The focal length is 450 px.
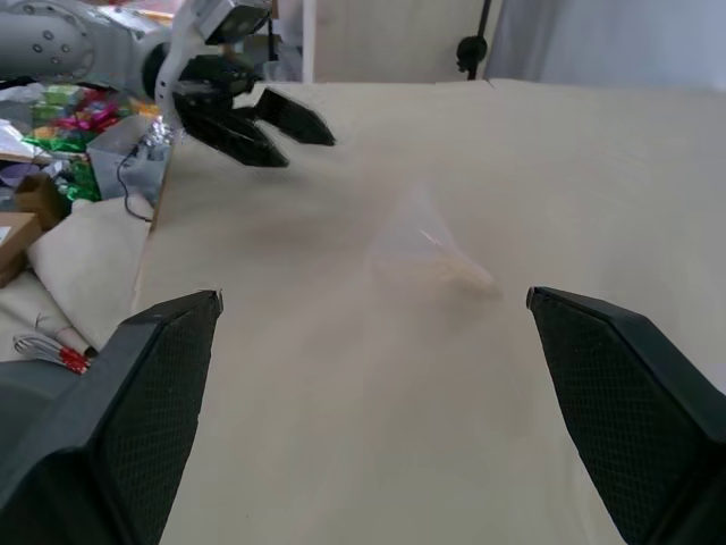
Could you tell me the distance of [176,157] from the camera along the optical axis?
0.401m

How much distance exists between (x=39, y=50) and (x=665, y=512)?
1.271ft

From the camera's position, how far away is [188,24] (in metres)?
0.297

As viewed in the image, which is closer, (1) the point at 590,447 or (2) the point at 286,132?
(1) the point at 590,447

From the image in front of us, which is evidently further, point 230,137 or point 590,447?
point 230,137

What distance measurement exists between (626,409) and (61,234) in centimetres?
104.7

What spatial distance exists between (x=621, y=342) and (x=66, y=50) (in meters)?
0.366

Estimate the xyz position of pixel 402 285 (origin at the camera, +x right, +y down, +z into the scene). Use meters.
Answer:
(0.028, 0.008, 0.277)

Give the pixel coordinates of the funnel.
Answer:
(423, 242)

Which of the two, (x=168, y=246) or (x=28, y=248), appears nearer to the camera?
(x=168, y=246)

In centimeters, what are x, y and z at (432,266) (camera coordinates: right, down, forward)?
(4.9, -0.4, 29.1)

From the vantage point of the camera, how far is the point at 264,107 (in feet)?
1.124

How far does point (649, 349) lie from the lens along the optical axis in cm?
6.7

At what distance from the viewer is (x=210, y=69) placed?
31.1 centimetres

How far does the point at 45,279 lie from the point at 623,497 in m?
0.996

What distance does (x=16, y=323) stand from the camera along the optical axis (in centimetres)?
76.7

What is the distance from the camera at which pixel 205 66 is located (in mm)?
310

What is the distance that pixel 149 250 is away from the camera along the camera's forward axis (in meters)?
0.300
